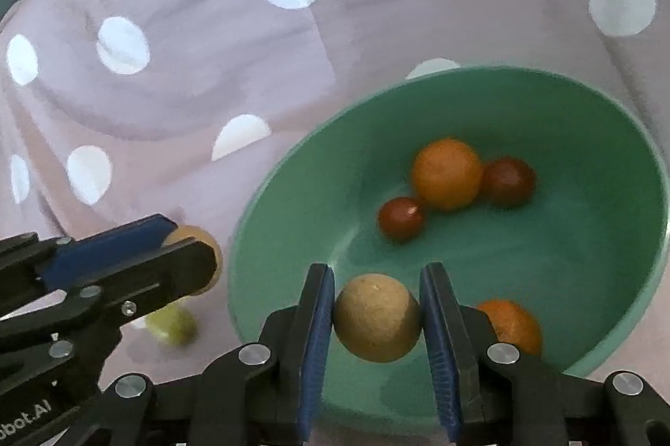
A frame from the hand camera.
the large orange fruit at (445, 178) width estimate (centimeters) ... 4
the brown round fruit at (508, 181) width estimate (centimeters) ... 3
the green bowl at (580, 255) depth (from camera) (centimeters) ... 20
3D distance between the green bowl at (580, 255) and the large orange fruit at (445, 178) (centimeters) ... 9
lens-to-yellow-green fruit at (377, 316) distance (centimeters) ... 11
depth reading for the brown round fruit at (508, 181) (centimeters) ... 24
